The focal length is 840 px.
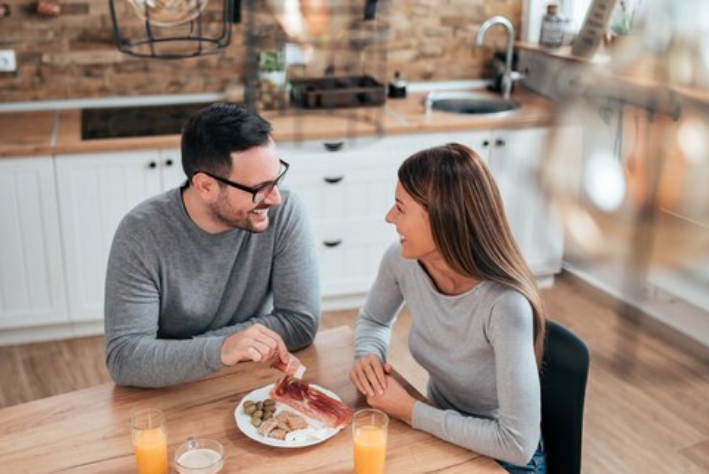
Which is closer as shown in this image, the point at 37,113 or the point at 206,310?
the point at 206,310

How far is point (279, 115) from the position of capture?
1236 millimetres

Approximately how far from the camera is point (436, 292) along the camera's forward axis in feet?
5.79

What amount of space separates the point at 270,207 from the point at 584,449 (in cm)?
146

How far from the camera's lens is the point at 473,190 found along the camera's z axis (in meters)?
1.65

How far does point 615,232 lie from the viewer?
437 millimetres

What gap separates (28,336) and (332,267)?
4.19 ft

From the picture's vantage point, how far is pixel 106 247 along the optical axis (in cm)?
328

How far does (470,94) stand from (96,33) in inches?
68.2

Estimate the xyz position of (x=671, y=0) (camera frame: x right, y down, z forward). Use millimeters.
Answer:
(144, -108, 383)

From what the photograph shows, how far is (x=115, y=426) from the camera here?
1594mm

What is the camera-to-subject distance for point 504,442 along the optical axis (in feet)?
5.06

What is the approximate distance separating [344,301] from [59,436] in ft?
7.30

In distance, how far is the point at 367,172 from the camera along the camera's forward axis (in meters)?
3.48

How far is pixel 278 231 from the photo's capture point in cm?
197

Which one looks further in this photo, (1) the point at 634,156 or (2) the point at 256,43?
(2) the point at 256,43

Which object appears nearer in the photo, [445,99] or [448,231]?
[448,231]

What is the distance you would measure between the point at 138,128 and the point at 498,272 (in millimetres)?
2094

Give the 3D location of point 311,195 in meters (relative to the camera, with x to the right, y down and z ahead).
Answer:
(-0.18, -0.17, 3.44)

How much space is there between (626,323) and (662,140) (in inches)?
4.4

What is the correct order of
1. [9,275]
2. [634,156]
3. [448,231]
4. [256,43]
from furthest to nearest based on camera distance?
[9,275] > [448,231] > [256,43] > [634,156]

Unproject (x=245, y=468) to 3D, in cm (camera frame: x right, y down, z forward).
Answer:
(-19, 41, 148)

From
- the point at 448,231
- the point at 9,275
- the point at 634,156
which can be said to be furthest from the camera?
the point at 9,275
